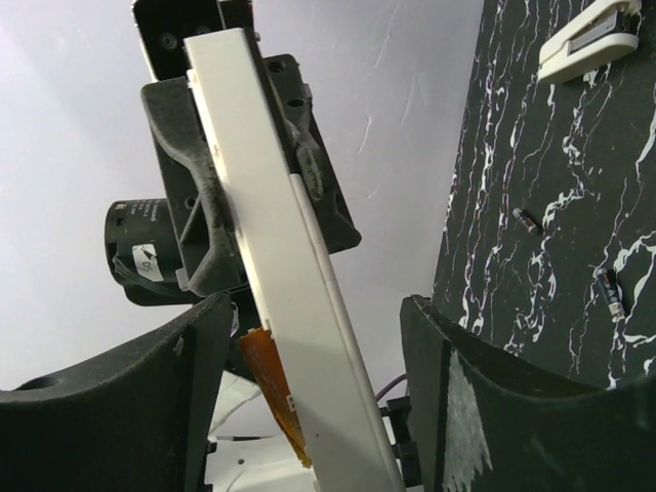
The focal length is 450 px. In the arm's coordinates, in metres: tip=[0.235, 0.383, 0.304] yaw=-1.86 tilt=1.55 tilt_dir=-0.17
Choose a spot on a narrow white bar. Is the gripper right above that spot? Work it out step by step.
Narrow white bar: at (286, 260)
Going straight down, the gripper lands: right of the image
Gap right in the image ≈ 0.028 m (as if seen from straight overhead; perspective puts the point's pixel left of the landing spot)
Gap up in the image ≈ -0.002 m
Image right, in the arm's axes = (cos(yaw), sin(yaw)) = (cos(-1.86), sin(-1.86)) = (-0.285, -0.958)
Image up, in the arm's axes = (-sin(yaw), cos(yaw)) = (0.958, -0.285)
Move = gap right × image right + gap up × image up = 0.028 × (-0.285, -0.958) + (-0.002) × (0.958, -0.285) = (-0.010, -0.026) m
Goal = tip + move = (0.235, 0.383) + (-0.010, -0.026) = (0.225, 0.357) m
Distance to move = √((-0.010)² + (-0.026)²) = 0.028 m
Lined up (within 0.02 m)? 0.028 ≥ 0.02, so no
